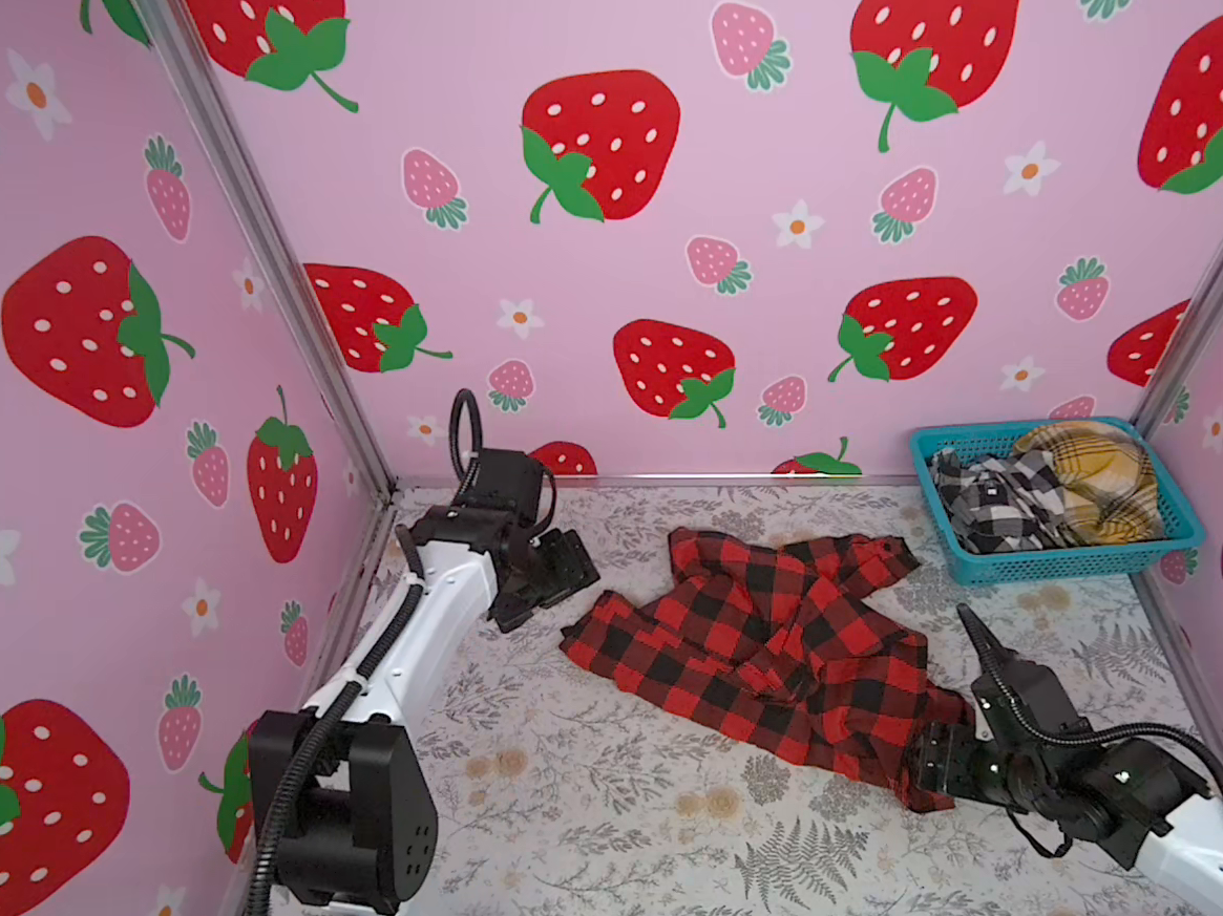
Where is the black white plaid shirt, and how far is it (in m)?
(996, 505), 1.066 m
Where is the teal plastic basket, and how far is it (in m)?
(1025, 499), 1.083 m
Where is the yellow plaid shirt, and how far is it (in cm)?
(1113, 491), 109.1 cm
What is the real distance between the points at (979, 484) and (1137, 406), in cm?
28.9
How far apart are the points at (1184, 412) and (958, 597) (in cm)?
41.9
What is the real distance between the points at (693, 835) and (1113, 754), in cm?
47.6
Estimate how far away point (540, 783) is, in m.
0.920
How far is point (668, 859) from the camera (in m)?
0.862
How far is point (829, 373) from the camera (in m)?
1.126
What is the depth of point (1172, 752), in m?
0.944
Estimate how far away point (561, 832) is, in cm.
88.3
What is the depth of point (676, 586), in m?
1.081
